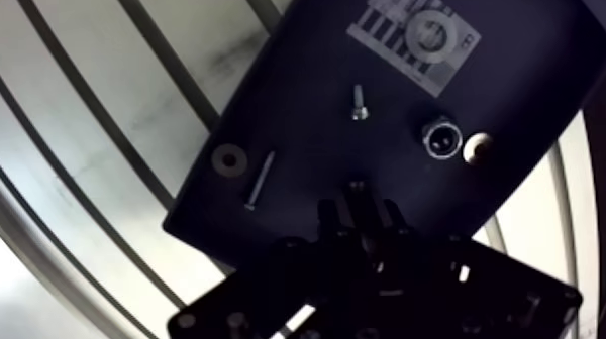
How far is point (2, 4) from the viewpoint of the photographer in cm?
14.9

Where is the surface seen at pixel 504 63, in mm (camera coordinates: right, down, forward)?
(93, -49, 156)

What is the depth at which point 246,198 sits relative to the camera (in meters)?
0.191

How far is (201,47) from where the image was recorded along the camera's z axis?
0.164 metres

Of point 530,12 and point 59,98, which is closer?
point 530,12

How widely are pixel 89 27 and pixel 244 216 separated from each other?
0.124 m

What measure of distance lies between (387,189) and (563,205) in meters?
0.126

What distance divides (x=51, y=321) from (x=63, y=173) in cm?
14.5

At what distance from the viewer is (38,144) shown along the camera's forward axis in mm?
190

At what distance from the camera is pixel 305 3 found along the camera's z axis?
14.8 cm

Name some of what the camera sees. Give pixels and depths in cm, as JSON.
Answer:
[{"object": "flat washer", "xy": [229, 157], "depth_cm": 18.1}, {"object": "large washer", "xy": [429, 35], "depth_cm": 15.2}, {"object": "small screw", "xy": [360, 102], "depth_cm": 16.2}, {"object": "dark tray", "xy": [528, 64], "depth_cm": 15.5}, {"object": "dark bolt", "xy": [358, 187], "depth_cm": 18.4}, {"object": "nut", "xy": [439, 136], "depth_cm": 16.6}]

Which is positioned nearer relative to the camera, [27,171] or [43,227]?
[27,171]

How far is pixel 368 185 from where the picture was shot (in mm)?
185

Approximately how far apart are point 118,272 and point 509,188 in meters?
0.236

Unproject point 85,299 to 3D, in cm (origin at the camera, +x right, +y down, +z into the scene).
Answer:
(-16.2, 9.8, 24.6)

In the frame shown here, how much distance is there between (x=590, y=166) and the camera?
0.607 ft

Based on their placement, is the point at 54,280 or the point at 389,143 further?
the point at 54,280

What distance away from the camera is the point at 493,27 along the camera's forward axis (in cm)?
14.9
